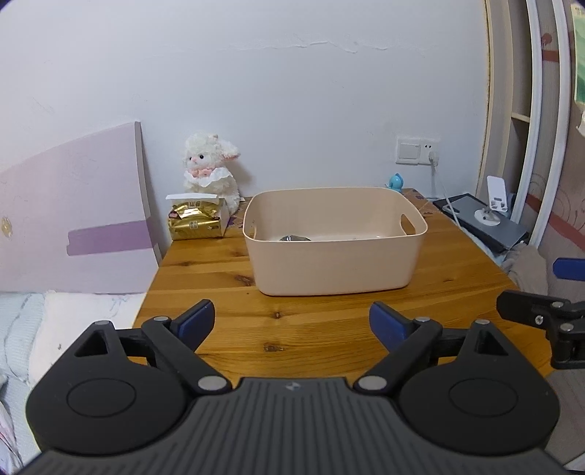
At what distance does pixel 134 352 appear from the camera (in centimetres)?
8.4

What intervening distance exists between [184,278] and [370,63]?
0.74m

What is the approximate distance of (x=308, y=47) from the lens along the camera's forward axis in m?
0.62

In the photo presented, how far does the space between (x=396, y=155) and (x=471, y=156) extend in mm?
333

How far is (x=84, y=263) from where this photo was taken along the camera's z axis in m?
0.73

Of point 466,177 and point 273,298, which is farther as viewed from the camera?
point 466,177

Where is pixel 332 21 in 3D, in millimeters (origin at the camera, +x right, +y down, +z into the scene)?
(108, -600, 577)

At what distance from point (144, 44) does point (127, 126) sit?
0.822 feet

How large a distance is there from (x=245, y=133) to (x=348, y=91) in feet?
1.05

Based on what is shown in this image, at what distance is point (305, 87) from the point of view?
677 millimetres

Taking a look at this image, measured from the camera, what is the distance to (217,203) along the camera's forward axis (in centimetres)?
62.2

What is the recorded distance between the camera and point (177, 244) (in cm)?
60.5

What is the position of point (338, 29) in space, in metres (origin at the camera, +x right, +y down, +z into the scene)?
(0.125, -0.581, 0.590)

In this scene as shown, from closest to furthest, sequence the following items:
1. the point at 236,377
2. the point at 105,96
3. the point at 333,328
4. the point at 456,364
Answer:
the point at 456,364
the point at 236,377
the point at 333,328
the point at 105,96

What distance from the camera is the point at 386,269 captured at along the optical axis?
1.317ft

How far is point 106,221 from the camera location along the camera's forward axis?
2.285 ft

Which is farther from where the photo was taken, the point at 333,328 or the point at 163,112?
the point at 163,112

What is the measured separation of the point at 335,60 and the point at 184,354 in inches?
31.14

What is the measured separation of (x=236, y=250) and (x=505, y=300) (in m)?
0.51

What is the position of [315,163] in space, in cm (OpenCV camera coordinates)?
(6.7, -22.1, 79.7)

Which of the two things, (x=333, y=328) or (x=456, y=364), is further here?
(x=333, y=328)

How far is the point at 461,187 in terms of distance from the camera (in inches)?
34.88

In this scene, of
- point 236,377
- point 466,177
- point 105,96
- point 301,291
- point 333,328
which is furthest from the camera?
point 466,177
